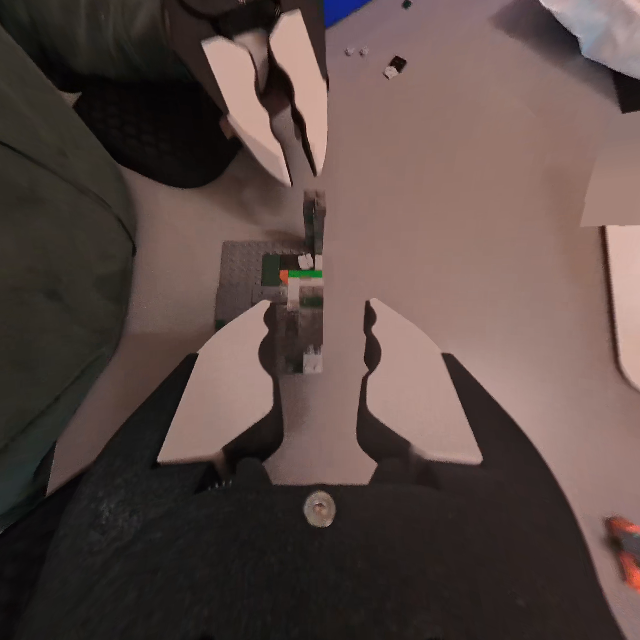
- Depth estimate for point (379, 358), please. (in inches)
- Approximately 3.6 in.
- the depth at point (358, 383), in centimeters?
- 23.7 cm from the camera.
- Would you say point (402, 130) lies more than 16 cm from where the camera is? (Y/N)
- Y.
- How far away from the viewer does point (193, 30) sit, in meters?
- Close to 0.165 m.
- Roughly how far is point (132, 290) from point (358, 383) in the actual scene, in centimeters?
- Straight line: 23.0 cm.
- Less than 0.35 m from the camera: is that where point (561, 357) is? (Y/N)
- Y.
